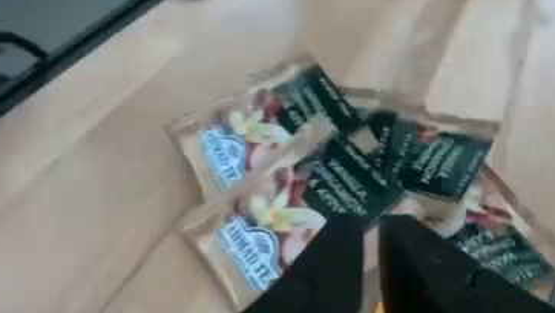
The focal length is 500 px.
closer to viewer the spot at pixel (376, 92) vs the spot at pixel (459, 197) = the spot at pixel (459, 197)
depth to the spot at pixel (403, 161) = 212 mm
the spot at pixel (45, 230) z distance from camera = 207 mm
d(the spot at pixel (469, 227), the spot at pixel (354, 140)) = 62 mm
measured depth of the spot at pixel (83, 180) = 225 mm
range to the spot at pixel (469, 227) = 195 mm
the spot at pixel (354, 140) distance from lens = 222 mm
